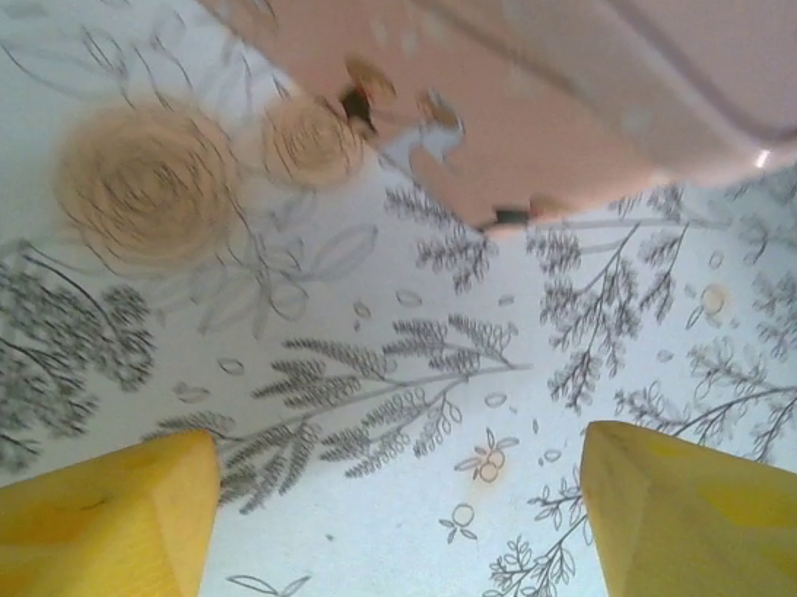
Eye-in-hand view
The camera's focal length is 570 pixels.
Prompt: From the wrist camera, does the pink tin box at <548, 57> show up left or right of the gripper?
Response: right

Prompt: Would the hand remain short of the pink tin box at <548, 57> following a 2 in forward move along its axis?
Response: nope

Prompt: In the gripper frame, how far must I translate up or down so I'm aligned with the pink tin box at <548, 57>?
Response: 2.3 in up

